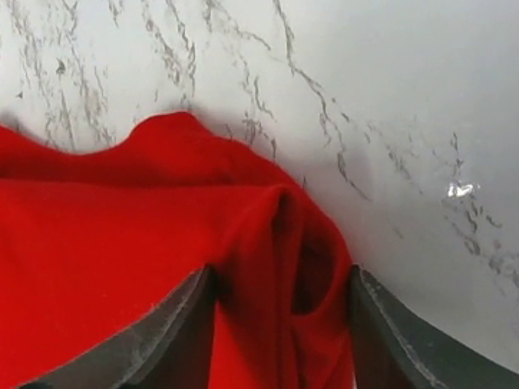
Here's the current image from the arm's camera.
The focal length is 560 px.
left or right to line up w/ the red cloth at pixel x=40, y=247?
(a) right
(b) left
b
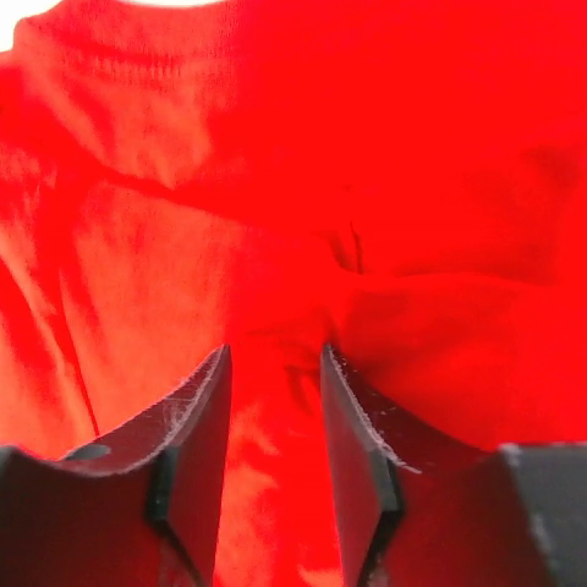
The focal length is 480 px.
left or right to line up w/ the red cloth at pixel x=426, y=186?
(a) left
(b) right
b
